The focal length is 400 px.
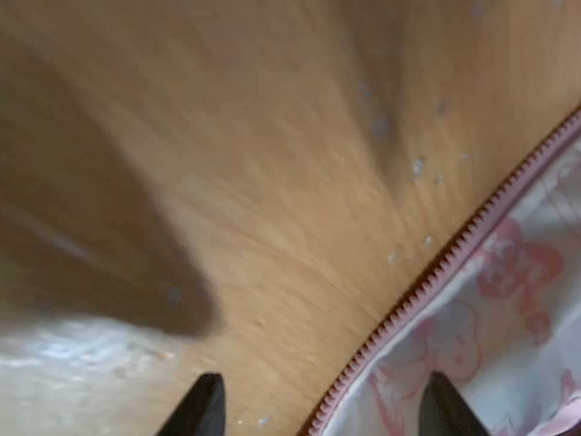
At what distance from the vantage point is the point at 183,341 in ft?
0.35

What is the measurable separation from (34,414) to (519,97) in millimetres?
154

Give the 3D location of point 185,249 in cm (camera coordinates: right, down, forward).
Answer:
(-2.2, 0.6, 8.9)

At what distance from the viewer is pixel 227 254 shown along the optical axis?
9.7cm

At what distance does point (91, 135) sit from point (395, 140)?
0.237 feet

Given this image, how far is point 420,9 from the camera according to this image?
8.4 cm

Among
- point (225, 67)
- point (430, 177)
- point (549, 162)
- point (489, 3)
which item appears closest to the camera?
point (225, 67)

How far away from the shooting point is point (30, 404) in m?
0.09

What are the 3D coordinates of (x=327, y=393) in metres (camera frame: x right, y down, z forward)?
(0.016, 0.065, 0.169)

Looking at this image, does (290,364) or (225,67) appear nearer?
(225,67)

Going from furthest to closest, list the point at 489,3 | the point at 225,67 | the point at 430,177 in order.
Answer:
the point at 430,177 → the point at 489,3 → the point at 225,67

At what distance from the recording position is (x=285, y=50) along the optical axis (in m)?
0.07

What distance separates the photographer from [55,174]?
0.219ft

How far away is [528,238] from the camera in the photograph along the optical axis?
0.497 feet

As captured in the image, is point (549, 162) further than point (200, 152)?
Yes

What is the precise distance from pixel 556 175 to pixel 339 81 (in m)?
0.12

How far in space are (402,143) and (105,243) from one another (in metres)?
0.07

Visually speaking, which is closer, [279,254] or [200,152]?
[200,152]

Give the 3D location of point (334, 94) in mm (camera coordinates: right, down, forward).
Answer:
(10, -26, 86)

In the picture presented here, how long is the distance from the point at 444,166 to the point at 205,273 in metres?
0.08

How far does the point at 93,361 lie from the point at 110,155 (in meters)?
0.05

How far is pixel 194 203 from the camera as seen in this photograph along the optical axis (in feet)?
0.28

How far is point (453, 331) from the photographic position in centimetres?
15.8
